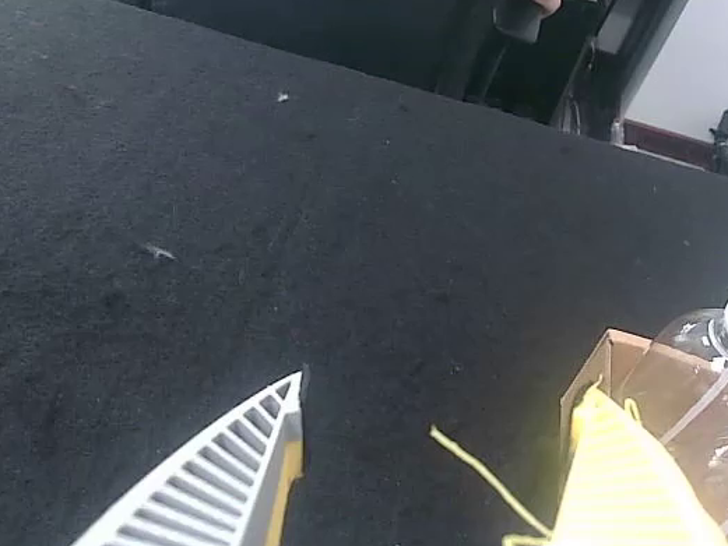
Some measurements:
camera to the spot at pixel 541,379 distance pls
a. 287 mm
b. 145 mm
a

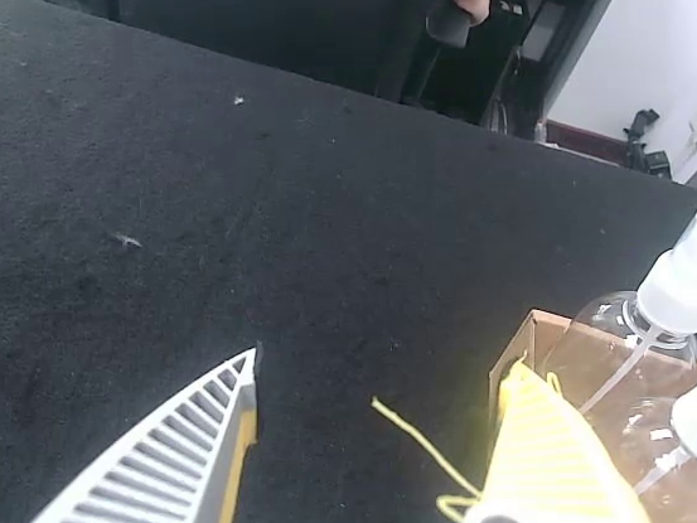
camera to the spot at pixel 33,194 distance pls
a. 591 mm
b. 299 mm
b

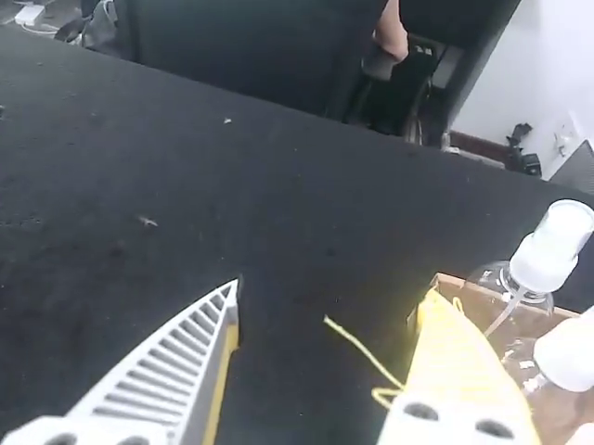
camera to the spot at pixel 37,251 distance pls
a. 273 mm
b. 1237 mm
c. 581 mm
a

